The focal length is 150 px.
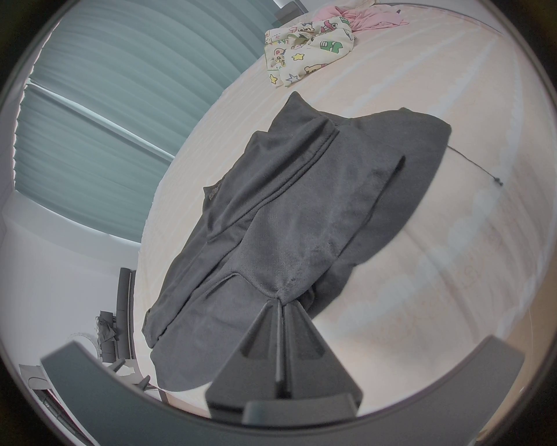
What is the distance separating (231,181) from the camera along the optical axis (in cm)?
19.0

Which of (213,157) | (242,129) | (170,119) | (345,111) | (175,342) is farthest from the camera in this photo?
(170,119)

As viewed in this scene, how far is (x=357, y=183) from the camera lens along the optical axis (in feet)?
0.30

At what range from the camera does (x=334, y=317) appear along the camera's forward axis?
8.5 centimetres

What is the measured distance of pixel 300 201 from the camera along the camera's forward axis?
0.12 metres

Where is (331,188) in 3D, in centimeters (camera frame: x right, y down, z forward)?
(4.0, -2.5, 10.7)

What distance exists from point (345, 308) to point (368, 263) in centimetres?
3.2

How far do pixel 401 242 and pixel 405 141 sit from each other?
0.233 feet

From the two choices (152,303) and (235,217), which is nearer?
(235,217)

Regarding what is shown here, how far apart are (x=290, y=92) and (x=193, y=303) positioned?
0.38 meters

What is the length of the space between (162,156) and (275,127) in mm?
1698

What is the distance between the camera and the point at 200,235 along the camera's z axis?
21.0 cm

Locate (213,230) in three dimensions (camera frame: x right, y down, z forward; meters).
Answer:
(-0.082, 0.009, 0.180)

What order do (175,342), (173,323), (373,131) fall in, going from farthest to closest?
(173,323) > (175,342) > (373,131)

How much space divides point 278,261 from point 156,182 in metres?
1.98

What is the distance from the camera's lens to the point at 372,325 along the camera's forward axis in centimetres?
7.1

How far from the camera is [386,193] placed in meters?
0.08

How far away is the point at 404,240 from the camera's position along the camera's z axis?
76 millimetres

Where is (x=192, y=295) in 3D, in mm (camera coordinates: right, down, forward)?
(-122, 103, 184)

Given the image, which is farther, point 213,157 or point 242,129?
point 213,157

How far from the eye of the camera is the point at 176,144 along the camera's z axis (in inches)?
48.86

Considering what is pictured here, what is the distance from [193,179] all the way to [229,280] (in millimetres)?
351

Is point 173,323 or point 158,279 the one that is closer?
point 173,323
